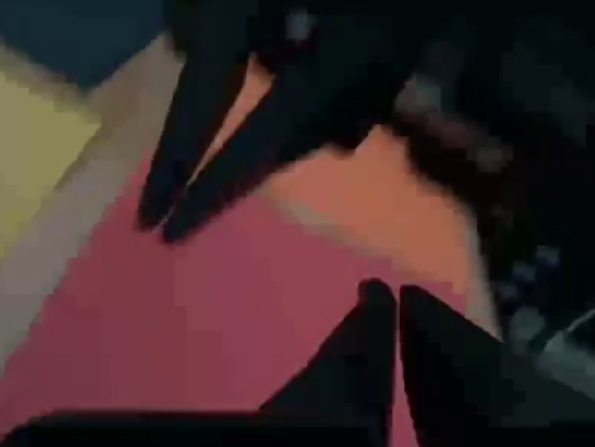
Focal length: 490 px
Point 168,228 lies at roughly 14 centimeters from the camera.
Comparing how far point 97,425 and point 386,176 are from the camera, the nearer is point 97,425.
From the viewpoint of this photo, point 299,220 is 45 centimeters away.
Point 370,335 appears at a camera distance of 8 centimeters.
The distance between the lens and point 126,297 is 30 centimeters.
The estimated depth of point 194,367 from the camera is 30 centimeters.
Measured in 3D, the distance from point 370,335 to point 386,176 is 54 centimeters.
